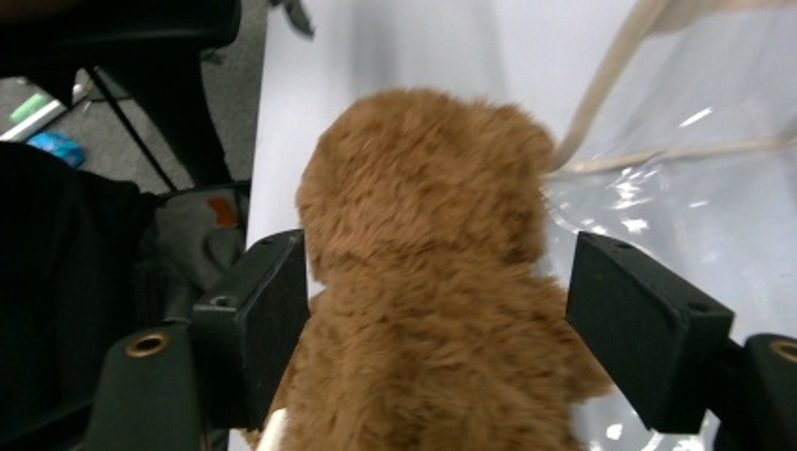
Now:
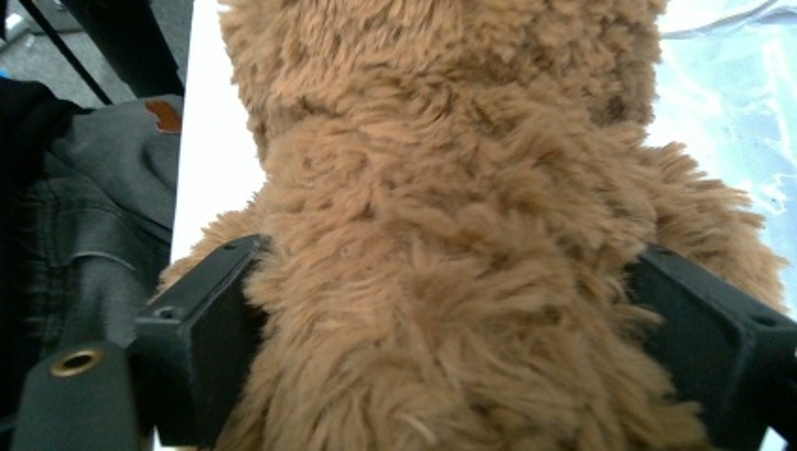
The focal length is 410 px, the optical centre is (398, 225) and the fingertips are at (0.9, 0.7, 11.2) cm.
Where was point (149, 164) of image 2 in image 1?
[208, 252]
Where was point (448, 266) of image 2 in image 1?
[418, 345]
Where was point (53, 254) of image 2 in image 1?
[147, 320]
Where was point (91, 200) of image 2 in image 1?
[171, 277]
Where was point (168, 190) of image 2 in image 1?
[221, 272]
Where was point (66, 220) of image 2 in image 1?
[156, 293]
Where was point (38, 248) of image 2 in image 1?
[137, 315]
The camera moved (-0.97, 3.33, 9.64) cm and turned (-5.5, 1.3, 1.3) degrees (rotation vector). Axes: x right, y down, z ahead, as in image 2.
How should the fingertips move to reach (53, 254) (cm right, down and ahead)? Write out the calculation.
Same point in image 1: (147, 320)
Lens distortion: small
Corrected for the turn = (147, 320) rotated by (5.5, -1.3, -1.3) degrees = (141, 286)
Parallax in x = 141 - 53 = 88 px
Pixels from centre = 141 - 398 = -257 px
Depth = (focal length * move right - pixels from centre * move ahead) / parallax = (410 * (-0.97) - (-257) * 9.64) / 88 = (-397.7 - (-2477.48)) / 88 = 2079.78 / 88 = 23.6 cm
Right of the camera ~ -20.1 cm
Down from the camera ~ 1.7 cm
Offset = (right, down, depth) - fingertips = (-20.1, 1.7, 23.6) - (0.9, 0.7, 11.2) = (-21.0, 1.0, 12.4) cm
Between the fingers? no
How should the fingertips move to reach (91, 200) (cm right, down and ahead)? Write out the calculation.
Same point in image 1: (171, 277)
Lens distortion: small
Corrected for the turn = (171, 277) rotated by (5.5, -1.3, -1.3) degrees = (161, 243)
Parallax in x = 161 - 91 = 70 px
Pixels from centre = 161 - 398 = -237 px
Depth = (focal length * move right - pixels from centre * move ahead) / parallax = (410 * (-0.97) - (-237) * 9.64) / 70 = (-397.7 - (-2284.68)) / 70 = 1886.98 / 70 = 27.0 cm
Right of the camera ~ -20.5 cm
Down from the camera ~ -1.7 cm
Offset = (right, down, depth) - fingertips = (-20.5, -1.7, 27.0) - (0.9, 0.7, 11.2) = (-21.4, -2.4, 15.8) cm
Between the fingers? no
